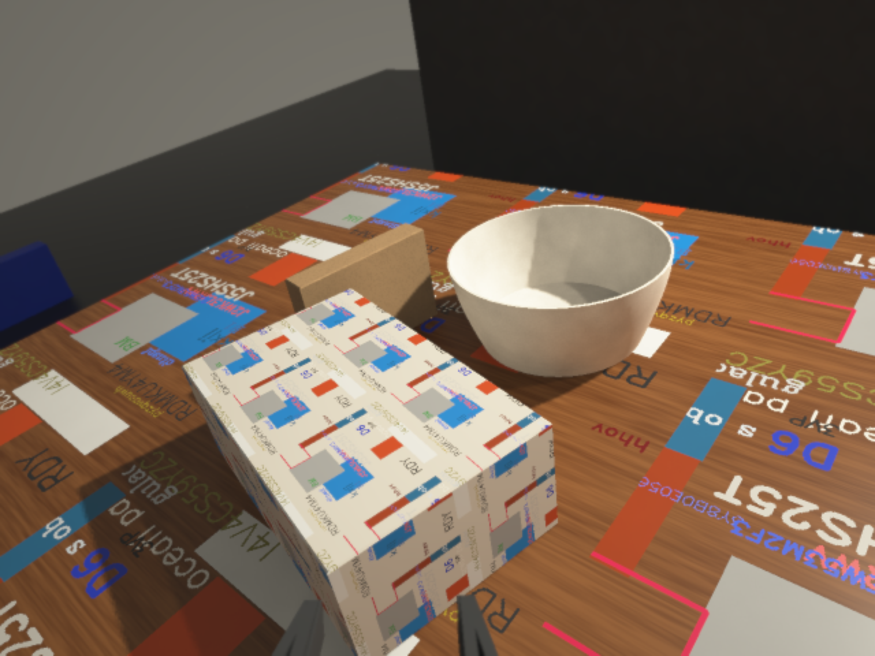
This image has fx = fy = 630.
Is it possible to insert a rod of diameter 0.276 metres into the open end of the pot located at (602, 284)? nope
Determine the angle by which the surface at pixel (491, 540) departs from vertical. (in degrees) 0
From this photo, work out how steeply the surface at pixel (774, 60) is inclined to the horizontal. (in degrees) 90
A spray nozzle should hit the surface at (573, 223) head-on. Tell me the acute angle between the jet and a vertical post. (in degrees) 79
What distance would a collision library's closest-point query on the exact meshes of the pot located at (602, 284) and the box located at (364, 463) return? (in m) 0.049
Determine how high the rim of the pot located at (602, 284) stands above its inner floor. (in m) 0.056
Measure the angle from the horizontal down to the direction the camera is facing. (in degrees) 33
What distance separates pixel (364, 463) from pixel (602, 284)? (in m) 0.269
